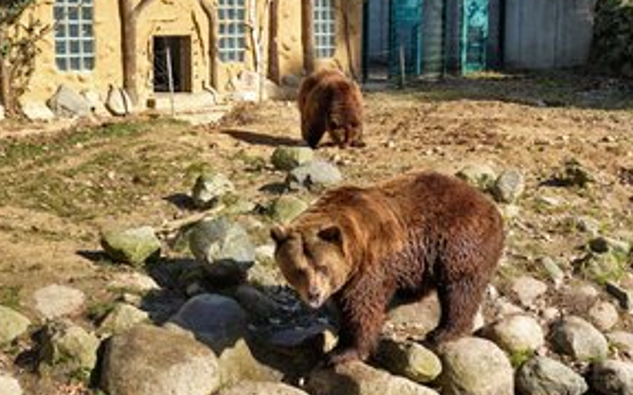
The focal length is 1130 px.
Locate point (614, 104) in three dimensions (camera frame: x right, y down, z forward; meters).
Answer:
(4.74, -1.50, 17.81)

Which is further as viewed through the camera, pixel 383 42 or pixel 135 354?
pixel 383 42

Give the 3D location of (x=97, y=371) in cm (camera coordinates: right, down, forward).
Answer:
(-125, 100, 657)

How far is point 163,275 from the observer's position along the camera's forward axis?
7.95m

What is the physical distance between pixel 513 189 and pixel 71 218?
3.75 m

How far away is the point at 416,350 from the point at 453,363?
0.27m

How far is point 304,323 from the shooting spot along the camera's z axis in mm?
7559

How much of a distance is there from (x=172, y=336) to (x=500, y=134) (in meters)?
6.47

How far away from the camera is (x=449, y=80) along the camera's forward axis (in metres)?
21.9

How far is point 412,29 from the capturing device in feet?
74.8

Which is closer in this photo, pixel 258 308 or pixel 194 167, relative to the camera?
pixel 258 308

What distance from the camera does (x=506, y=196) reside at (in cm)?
990

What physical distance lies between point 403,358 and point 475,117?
24.4 feet

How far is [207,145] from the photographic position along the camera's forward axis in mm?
11637

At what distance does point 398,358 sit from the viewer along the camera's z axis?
7182mm

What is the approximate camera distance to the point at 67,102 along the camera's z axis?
1568 centimetres

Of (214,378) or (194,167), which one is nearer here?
(214,378)

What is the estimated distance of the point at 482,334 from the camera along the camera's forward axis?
7.75m

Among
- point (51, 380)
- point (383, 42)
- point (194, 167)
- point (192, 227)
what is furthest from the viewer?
point (383, 42)

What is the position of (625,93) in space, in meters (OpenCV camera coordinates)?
(5.39, -1.84, 19.54)

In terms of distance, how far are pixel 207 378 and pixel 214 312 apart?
0.62 metres

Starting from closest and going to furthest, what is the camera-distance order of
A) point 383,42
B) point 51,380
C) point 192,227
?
point 51,380, point 192,227, point 383,42

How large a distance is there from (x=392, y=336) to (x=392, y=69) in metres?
15.6
